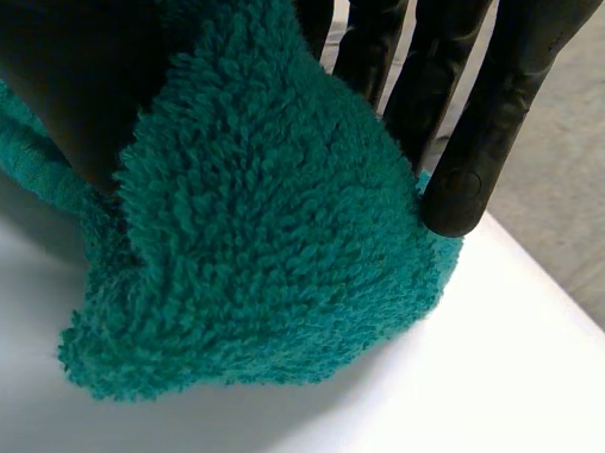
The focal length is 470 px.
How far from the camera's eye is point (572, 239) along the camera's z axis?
1.880ft

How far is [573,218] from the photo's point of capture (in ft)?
1.886

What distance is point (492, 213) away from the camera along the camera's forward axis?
0.644 m

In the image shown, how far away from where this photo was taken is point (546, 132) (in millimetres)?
610

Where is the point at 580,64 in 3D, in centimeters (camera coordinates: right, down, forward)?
(35.7, -20.8, 59.1)

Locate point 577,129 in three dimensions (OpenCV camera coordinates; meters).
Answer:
(0.347, -0.124, 0.585)

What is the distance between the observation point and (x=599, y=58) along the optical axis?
57.7 cm

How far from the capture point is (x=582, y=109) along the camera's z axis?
0.583 meters

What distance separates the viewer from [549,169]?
0.601 m

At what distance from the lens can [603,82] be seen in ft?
1.874

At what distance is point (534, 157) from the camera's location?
2.024 ft
